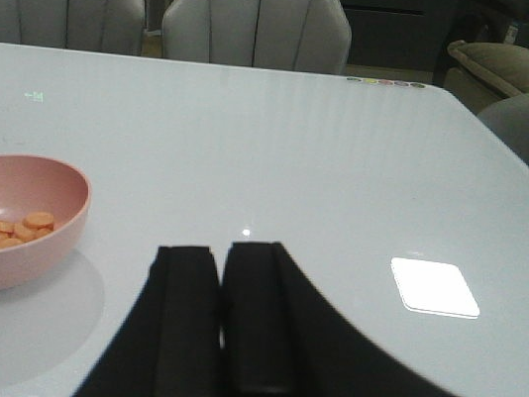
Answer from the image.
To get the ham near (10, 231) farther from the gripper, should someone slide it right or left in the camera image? left
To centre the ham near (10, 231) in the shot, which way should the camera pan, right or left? left
